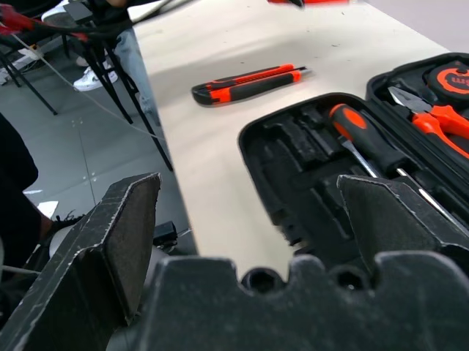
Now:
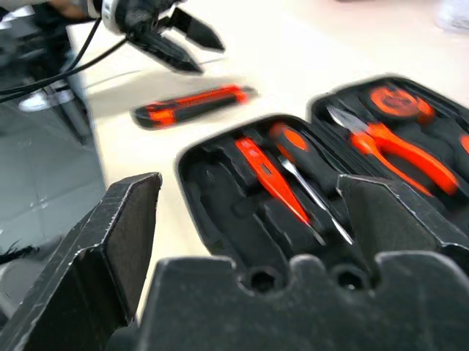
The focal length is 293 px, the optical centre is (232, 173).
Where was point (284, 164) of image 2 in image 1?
[342, 142]
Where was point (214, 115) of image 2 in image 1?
[270, 94]
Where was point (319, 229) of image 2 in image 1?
hidden
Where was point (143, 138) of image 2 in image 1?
[201, 114]
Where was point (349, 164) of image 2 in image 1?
[411, 143]
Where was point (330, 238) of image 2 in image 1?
hidden
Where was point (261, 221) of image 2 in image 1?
[318, 194]
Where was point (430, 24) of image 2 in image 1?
out of view
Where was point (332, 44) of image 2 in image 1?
[393, 21]
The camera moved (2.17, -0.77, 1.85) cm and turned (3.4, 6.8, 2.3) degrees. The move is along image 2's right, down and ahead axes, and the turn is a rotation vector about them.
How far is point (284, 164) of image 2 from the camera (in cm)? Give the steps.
In image 1: (342, 142)
Lens distortion: small
Without the rotation = (342, 142) rotated by (-3.4, -6.8, -2.3) degrees = (303, 157)
Disparity in x = 303 - 284 = 19 px
Pixels from centre = 303 - 232 = 71 px
Depth = (focal length * move right - pixels from centre * move ahead) / disparity = (293 * 2.17 - 71 * 1.85) / 19 = (635.81 - 131.35) / 19 = 504.46 / 19 = 26.6 cm
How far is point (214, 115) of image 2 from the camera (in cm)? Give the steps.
In image 1: (270, 94)
Lens distortion: small
Without the rotation = (270, 94) rotated by (-3.4, -6.8, -2.3) degrees = (232, 112)
Disparity in x = 232 - 214 = 18 px
Pixels from centre = 232 - 232 = 0 px
Depth = (focal length * move right - pixels from centre * move ahead) / disparity = (293 * 2.17 - 0 * 1.85) / 18 = (635.81 - 0) / 18 = 635.81 / 18 = 35.3 cm
